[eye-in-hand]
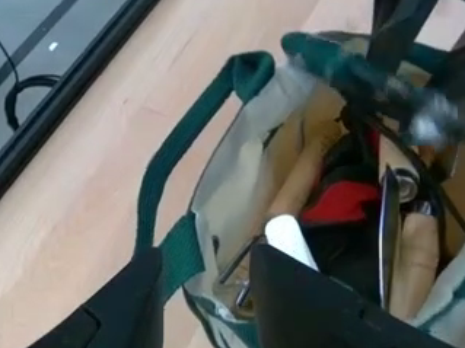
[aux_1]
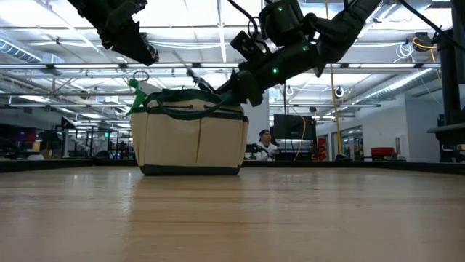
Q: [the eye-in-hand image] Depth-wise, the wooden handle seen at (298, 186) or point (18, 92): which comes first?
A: wooden handle seen at (298, 186)
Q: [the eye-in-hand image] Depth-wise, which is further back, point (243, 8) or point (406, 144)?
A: point (243, 8)
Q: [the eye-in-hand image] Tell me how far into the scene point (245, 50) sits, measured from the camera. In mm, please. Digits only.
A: 457
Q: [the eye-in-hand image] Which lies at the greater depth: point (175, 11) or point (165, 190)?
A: point (175, 11)
